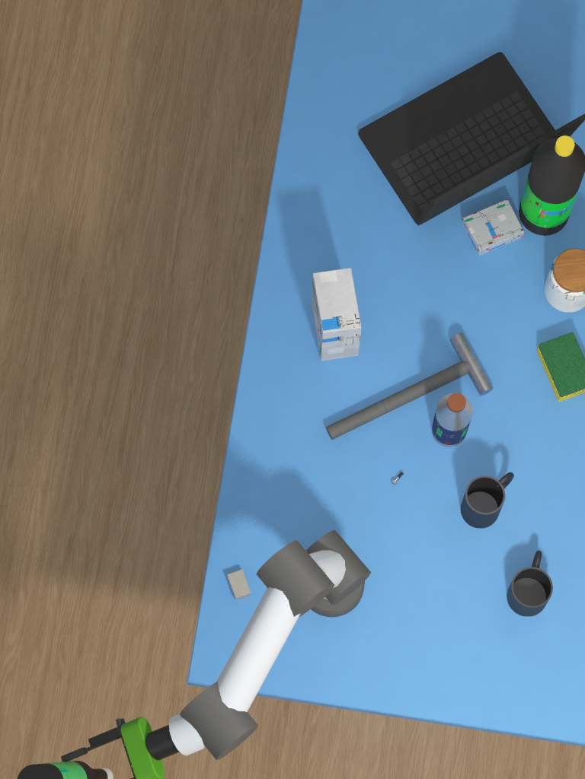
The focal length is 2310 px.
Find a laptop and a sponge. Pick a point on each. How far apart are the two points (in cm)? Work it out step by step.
Laptop: at (459, 138), depth ≈ 404.2 cm
Sponge: at (564, 365), depth ≈ 390.6 cm
Offset across the image ≈ 43.4 cm
Depth offset = 404.2 - 390.6 = 13.6 cm
Total distance = √(offset across the image² + depth offset²) = √(43.4² + 13.6²) = 45.5 cm
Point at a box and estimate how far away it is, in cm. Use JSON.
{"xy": [336, 314], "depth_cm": 379.5}
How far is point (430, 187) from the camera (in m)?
4.018
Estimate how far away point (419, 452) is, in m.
3.898
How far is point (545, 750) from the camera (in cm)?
437.9
